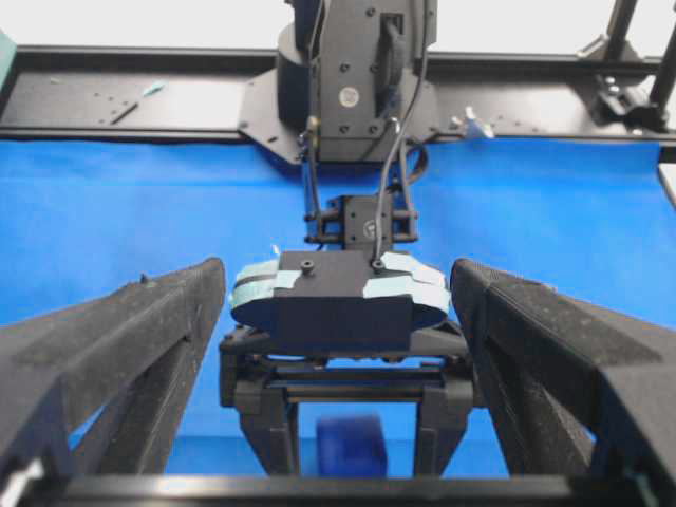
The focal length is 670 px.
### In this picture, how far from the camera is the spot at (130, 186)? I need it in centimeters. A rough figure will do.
64 centimeters

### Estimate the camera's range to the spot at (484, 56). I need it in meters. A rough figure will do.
0.80 meters

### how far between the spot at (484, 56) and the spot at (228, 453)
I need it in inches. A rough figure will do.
22 inches

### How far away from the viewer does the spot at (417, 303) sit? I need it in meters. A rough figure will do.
0.24 meters

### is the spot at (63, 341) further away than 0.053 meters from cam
yes

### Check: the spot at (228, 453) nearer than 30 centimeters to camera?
no

